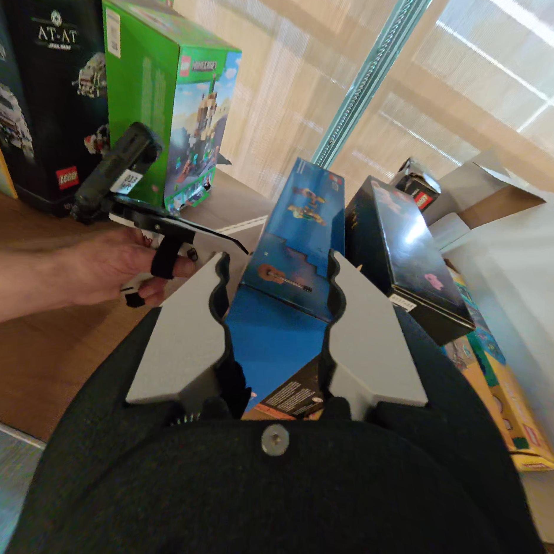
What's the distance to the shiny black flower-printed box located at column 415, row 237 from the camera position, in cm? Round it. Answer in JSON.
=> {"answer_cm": 20}
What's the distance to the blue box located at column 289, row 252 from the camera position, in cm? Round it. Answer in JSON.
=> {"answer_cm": 17}
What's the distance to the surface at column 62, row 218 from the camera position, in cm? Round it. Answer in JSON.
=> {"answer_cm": 37}
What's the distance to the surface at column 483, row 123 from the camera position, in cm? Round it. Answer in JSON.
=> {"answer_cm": 48}
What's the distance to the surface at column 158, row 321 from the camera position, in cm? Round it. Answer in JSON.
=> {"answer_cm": 8}
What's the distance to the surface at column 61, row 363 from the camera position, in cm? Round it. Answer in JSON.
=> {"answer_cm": 26}
